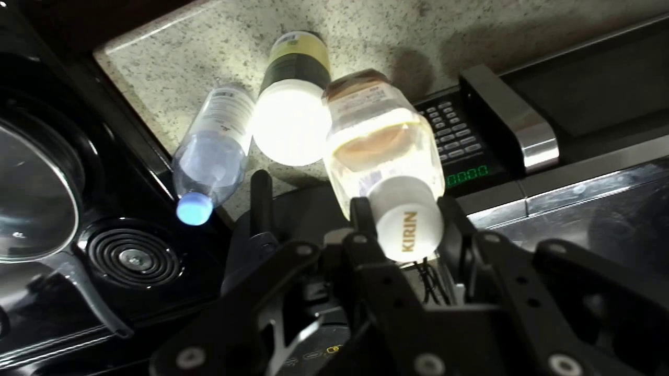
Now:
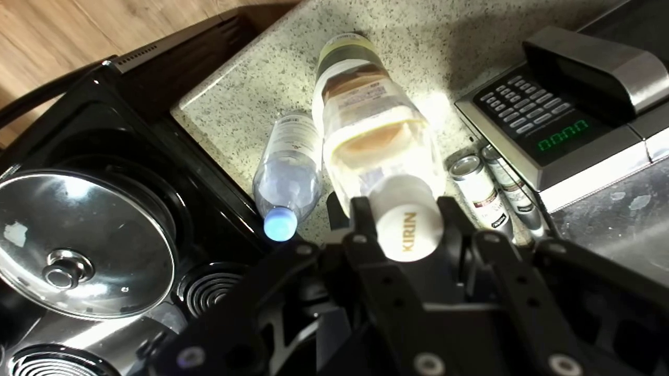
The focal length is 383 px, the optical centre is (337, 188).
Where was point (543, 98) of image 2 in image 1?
[462, 132]
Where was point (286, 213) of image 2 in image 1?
[201, 200]
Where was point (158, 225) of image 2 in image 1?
[62, 176]
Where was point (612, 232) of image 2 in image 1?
hidden
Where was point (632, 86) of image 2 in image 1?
[528, 150]
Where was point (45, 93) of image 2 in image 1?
out of view
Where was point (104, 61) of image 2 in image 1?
out of view
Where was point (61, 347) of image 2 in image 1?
out of view
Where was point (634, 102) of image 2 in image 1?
[526, 164]
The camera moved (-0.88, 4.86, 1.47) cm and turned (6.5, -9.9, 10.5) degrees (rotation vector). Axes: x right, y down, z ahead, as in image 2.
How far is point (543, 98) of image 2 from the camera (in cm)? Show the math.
In image 1: (462, 132)
Lens distortion: small
Corrected for the turn = (462, 132) rotated by (-6.5, 9.9, -10.5) degrees = (528, 144)
Disparity in y = 144 − 98 = 46 px
Pixels from centre = 144 − 188 = -44 px
Depth = (focal length × move down − pixels from centre × move ahead) / disparity = (383 × 4.86 − (-44) × 1.47) / 46 = (1861.38 − (-64.68)) / 46 = 1926.06 / 46 = 41.9 cm
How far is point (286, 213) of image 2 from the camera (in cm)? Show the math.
In image 1: (201, 200)
Lens distortion: small
Corrected for the turn = (201, 200) rotated by (-6.5, 9.9, -10.5) degrees = (278, 260)
Disparity in y = 260 − 213 = 47 px
Pixels from centre = 260 − 188 = 72 px
Depth = (focal length × move down − pixels from centre × move ahead) / disparity = (383 × 4.86 − 72 × 1.47) / 47 = (1861.38 − 105.84) / 47 = 1755.54 / 47 = 37.4 cm
